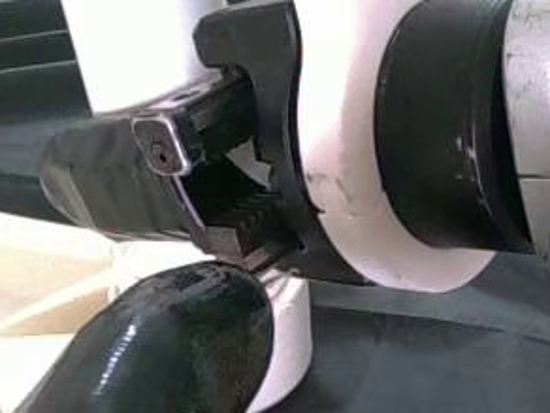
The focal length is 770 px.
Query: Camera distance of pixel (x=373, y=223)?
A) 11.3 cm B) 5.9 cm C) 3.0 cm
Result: A
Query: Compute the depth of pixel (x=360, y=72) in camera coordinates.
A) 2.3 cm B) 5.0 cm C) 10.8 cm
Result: C
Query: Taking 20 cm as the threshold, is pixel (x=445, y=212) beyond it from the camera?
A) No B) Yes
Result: A
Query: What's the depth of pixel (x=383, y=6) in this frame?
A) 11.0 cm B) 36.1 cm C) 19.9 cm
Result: A
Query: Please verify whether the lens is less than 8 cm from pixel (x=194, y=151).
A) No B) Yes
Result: A
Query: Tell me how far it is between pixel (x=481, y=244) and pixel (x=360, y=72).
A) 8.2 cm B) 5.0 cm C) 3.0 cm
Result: C
